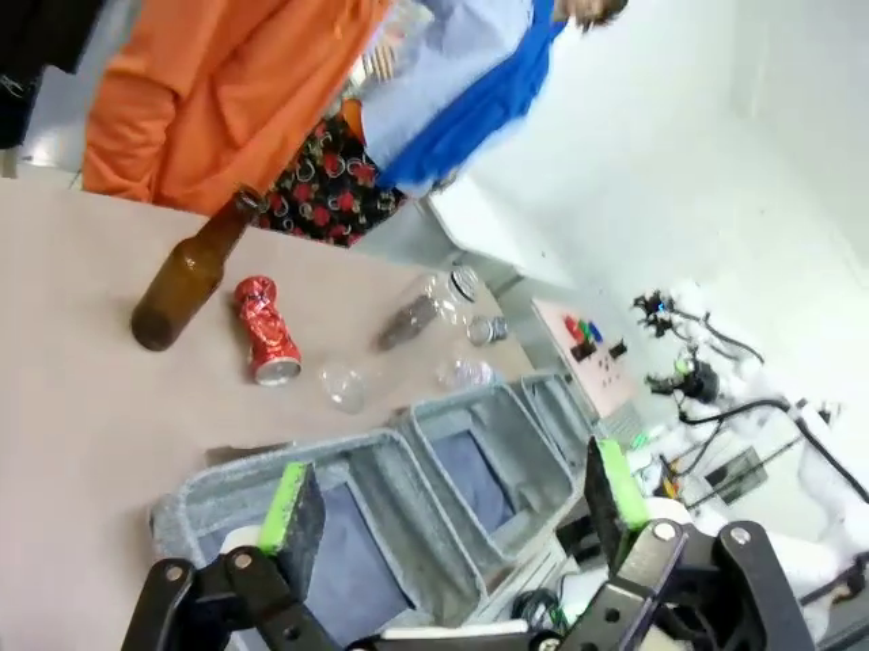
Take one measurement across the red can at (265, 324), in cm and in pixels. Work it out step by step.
Actual size ≈ 12.4 cm
Edge pixels: (254, 277), (280, 383)
Apparent size = √((280 − 254)² + (383 − 277)²) = 109 px
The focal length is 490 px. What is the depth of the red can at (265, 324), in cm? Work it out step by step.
Distance = focal length × actual size / apparent size = 490 × 12.4 / 109 = 55.7 cm
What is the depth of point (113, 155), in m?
0.492
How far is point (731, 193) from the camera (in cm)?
304.9
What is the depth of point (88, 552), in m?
0.276
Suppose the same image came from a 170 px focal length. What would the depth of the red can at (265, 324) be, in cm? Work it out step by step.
Distance = focal length × actual size / apparent size = 170 × 12.4 / 109 = 19.3 cm
